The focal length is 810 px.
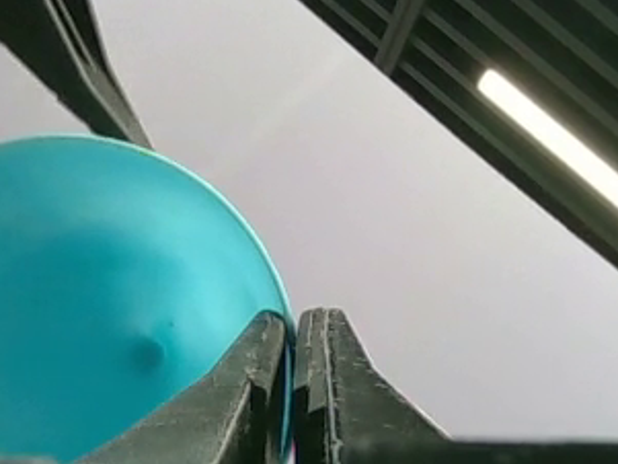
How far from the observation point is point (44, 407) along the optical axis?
0.155 m

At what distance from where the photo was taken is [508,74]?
2.405 m

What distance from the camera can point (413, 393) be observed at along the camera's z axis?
0.706m

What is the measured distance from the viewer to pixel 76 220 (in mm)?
152

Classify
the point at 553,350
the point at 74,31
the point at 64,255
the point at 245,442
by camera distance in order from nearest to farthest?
the point at 245,442, the point at 64,255, the point at 74,31, the point at 553,350

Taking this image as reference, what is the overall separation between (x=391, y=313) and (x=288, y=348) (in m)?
0.608

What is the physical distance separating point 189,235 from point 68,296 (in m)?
0.026

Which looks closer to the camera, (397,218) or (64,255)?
(64,255)

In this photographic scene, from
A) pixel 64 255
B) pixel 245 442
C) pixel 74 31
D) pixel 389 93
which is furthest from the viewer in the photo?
pixel 389 93

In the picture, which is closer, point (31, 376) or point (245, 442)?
point (245, 442)

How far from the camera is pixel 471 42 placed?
2401mm

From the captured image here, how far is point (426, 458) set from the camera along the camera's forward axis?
0.110 ft

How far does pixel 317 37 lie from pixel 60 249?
70.1cm

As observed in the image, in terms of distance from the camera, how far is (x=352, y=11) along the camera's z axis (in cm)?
269.2

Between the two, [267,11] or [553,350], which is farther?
[267,11]

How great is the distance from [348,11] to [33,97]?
6.846 ft

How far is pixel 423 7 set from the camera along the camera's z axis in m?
2.418

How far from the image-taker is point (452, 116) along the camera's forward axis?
2687 millimetres

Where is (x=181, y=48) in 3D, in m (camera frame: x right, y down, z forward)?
(-0.124, -0.179, 0.790)

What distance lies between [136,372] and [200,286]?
20mm

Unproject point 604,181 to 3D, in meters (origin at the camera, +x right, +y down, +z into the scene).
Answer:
(0.898, -0.153, 2.418)

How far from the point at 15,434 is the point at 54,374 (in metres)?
0.013

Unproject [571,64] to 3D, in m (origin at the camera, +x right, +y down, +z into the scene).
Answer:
(0.736, -0.469, 2.233)
